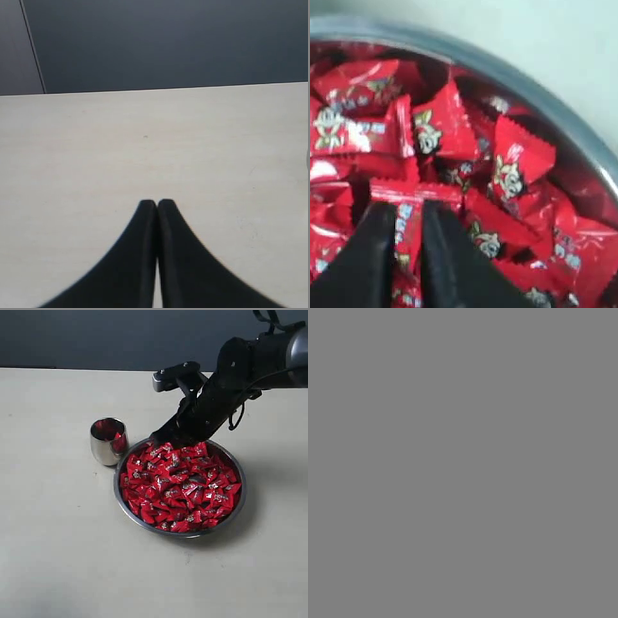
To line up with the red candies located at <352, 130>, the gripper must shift left.
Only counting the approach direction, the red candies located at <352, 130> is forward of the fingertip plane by 45 millimetres.
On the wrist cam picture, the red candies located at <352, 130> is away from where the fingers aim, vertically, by 10 millimetres up.
